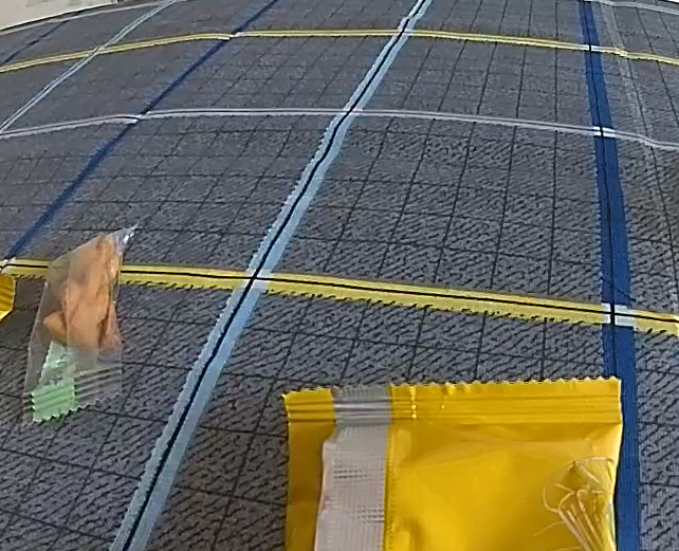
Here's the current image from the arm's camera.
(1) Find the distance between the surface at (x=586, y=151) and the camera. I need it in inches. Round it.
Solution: 9 in
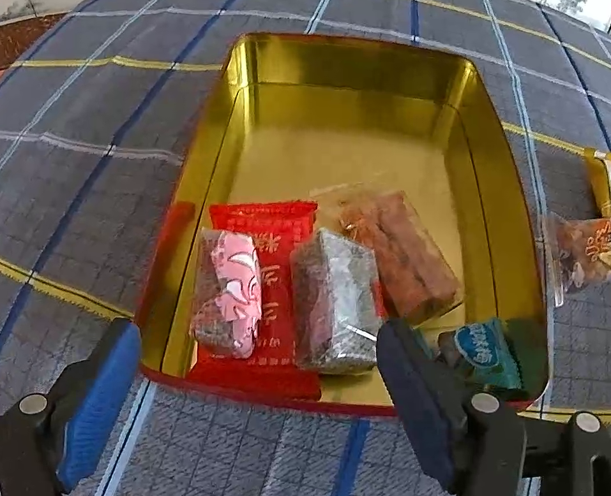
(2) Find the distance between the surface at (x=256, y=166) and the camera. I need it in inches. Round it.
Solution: 10 in
